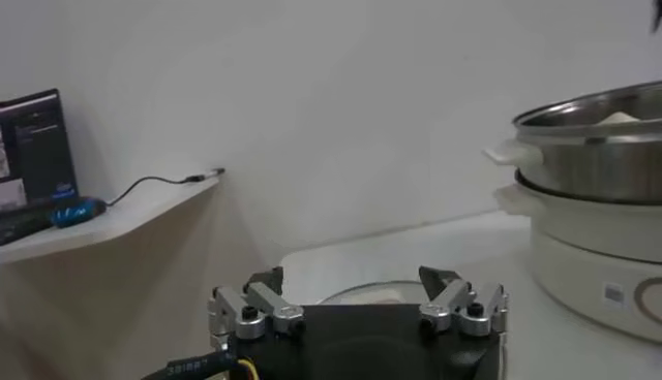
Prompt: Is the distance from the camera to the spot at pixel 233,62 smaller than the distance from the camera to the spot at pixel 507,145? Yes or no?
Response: No

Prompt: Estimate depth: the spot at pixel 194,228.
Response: It's about 78.6 cm away.

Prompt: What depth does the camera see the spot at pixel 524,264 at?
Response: Somewhere near 50.6 cm.

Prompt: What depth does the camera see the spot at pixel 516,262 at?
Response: Roughly 51.5 cm.

